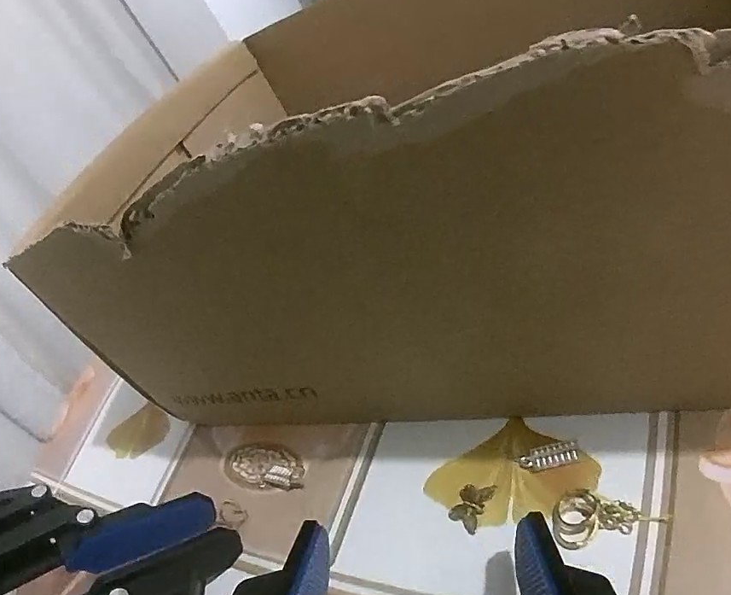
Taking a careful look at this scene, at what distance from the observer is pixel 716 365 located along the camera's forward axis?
124 mm

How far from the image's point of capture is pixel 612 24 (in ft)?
0.827

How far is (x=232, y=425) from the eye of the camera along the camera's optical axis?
0.234 metres

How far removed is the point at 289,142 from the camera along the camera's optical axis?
110mm

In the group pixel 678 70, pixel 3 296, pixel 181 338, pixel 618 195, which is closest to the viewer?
pixel 678 70

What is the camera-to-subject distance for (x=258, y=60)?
33.5 cm

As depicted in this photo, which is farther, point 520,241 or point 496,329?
point 496,329

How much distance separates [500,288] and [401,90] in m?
0.242

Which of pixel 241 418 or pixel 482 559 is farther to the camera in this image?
pixel 241 418

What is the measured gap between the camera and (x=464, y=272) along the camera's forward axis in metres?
0.127

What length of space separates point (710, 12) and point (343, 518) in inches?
12.62

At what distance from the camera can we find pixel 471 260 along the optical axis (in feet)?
0.405

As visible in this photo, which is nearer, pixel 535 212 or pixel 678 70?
pixel 678 70

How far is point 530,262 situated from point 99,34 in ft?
5.842

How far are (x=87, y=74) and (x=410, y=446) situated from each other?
1.662 m

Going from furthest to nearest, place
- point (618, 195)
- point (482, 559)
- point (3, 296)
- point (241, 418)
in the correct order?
point (3, 296) → point (241, 418) → point (482, 559) → point (618, 195)

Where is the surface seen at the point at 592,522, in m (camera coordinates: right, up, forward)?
(0.066, -0.064, 0.133)

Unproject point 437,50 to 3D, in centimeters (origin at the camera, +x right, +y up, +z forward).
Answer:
(4.0, 15.6, 30.2)

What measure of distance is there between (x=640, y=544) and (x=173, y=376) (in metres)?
0.184

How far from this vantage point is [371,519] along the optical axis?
0.168m

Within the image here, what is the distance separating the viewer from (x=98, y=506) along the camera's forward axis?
240 millimetres

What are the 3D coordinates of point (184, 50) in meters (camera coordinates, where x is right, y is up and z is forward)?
(-0.619, 0.866, 1.596)

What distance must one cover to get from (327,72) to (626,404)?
28.1 cm
